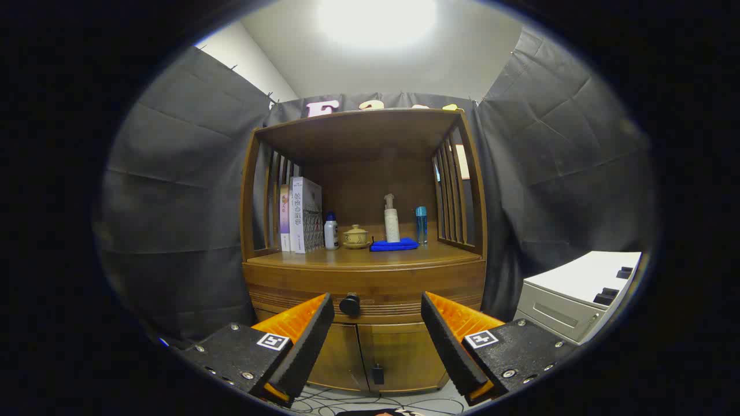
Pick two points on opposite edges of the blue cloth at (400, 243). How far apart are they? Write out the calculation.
Physical size ≈ 15.3 cm
Edge pixels: (371, 246), (417, 242)
Apparent size = √((417 − 371)² + (246 − 242)²) = 46 px
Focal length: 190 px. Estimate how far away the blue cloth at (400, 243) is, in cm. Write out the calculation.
Distance = focal length × physical size ÷ apparent size = 190 × 15.3 ÷ 46 = 63.2 cm
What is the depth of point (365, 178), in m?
0.82
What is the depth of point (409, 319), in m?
0.34
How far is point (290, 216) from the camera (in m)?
0.57
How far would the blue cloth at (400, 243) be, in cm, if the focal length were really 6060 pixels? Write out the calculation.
Distance = focal length × physical size ÷ apparent size = 6060 × 15.3 ÷ 46 = 2015.6 cm
